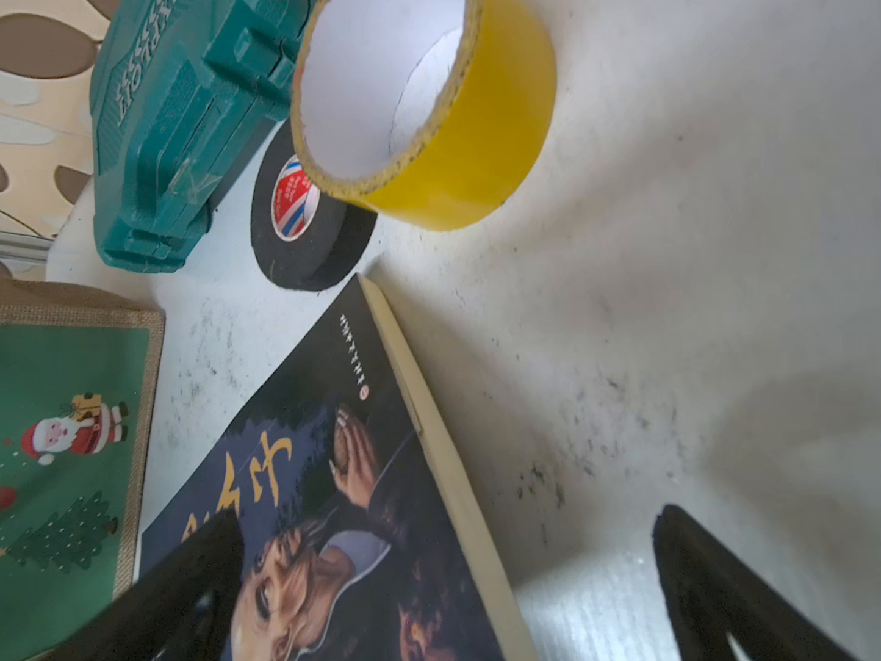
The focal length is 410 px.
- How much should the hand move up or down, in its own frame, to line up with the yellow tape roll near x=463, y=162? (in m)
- It's 0.066 m up in the gripper's frame.
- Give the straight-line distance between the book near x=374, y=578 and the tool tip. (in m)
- roughly 0.050 m
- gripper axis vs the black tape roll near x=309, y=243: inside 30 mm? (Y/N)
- N
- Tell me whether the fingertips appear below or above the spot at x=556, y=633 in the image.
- The fingertips appear above the spot at x=556, y=633 in the image.
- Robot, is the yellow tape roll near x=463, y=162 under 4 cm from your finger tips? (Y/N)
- N
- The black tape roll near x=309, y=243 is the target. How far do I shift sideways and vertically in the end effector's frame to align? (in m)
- It's 0.065 m left and 0.022 m up.
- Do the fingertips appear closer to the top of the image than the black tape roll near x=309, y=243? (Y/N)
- N.
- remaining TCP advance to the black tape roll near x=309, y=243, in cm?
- 12.7 cm more.
